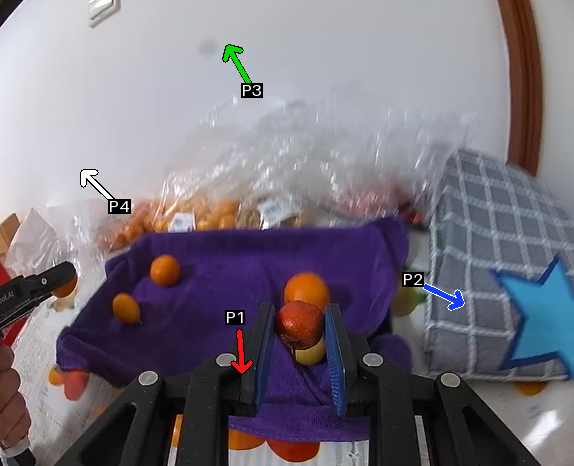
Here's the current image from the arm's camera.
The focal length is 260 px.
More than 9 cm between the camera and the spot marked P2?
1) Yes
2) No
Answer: 1)
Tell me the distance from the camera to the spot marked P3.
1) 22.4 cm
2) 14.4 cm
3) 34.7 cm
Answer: 3)
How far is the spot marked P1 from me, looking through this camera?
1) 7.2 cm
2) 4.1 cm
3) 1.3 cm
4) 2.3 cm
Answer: 1)
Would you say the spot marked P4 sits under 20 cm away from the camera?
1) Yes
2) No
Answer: 2)
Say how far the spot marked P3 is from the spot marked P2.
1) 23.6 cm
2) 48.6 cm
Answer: 2)
